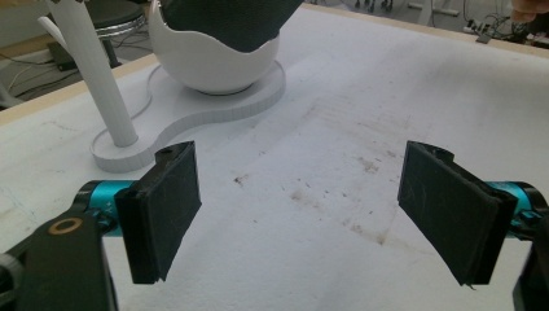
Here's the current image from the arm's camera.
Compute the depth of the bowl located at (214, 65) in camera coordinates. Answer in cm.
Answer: approximately 26.5 centimeters
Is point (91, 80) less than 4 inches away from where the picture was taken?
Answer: no
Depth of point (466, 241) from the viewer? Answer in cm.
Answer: approximately 7.4 centimeters
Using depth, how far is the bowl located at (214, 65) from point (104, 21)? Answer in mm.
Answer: approximately 890 millimeters
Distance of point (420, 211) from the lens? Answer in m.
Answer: approximately 0.095 meters
